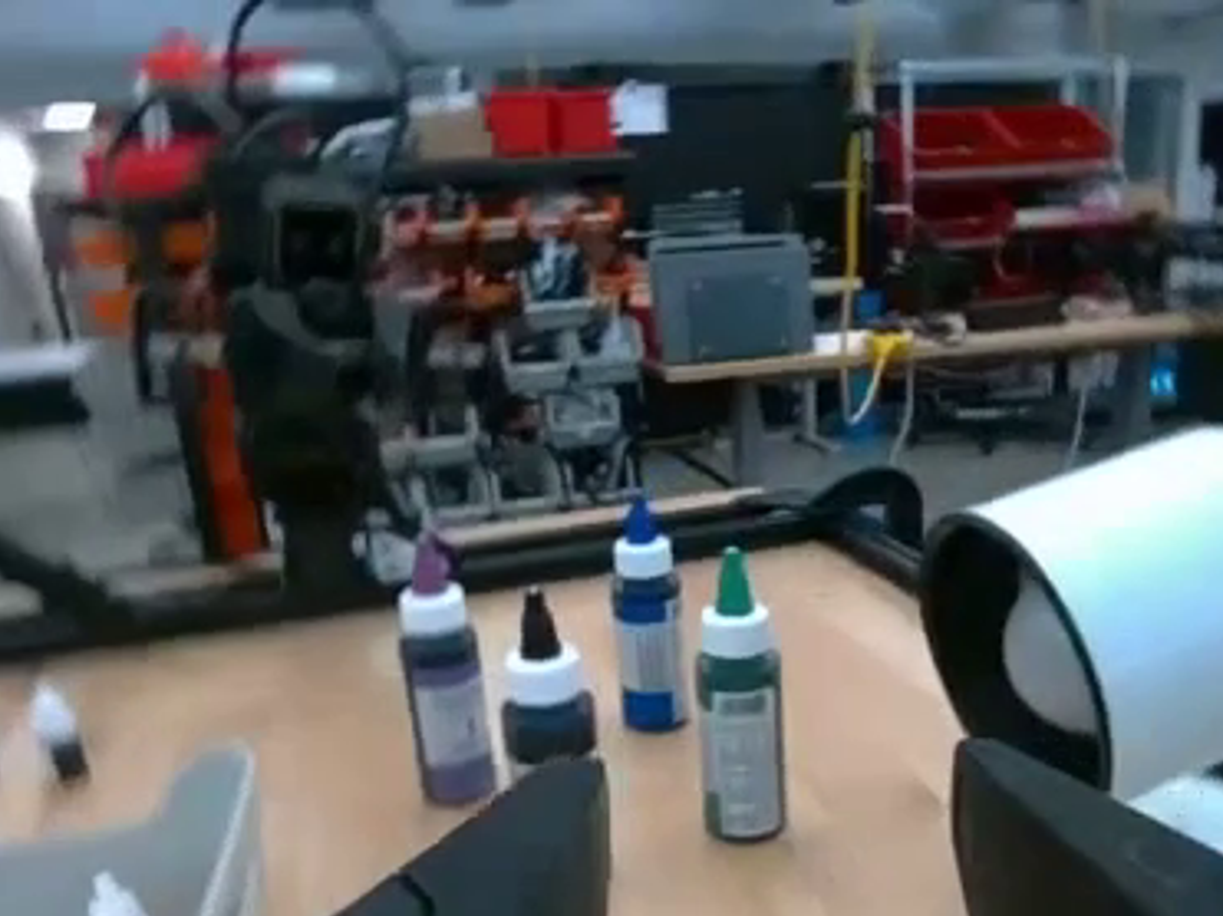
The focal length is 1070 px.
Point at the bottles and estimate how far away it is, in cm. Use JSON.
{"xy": [740, 706], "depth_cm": 41.6}
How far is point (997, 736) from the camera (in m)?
0.383
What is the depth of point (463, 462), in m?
2.480
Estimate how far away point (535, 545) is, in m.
0.798
